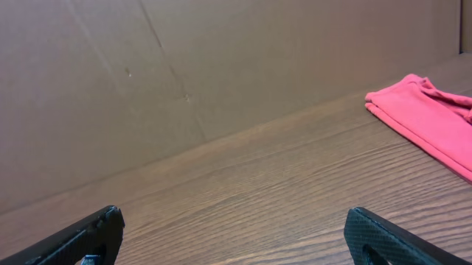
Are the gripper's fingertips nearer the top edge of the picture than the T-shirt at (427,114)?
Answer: no
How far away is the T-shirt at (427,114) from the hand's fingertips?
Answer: approximately 17.1 in
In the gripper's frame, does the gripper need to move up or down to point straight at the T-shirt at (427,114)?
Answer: down
